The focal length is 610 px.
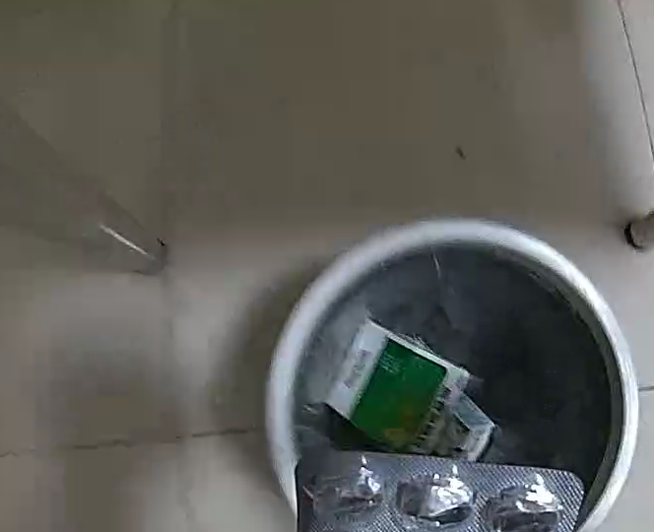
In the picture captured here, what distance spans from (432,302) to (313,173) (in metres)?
0.160

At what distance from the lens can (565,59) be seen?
54.3cm

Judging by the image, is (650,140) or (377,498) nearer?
(377,498)

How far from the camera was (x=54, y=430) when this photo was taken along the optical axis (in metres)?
0.496

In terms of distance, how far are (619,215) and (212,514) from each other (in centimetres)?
45.5

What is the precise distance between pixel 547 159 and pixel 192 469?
41.7 centimetres

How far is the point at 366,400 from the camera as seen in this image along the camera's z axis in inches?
18.15

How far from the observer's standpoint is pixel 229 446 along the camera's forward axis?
19.33 inches

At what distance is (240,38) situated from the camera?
21.80 inches

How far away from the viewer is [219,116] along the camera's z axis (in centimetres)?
54.0

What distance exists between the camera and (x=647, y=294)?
0.502 m

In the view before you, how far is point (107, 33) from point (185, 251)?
10.02 inches

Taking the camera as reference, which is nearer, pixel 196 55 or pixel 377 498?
pixel 377 498

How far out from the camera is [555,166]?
0.525 m

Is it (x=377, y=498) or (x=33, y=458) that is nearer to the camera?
(x=377, y=498)

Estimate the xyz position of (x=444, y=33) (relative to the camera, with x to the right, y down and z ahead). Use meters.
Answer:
(0.102, -0.229, 0.549)

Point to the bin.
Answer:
[612, 346]

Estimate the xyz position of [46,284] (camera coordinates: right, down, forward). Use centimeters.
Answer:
(-25.9, 0.5, 51.9)
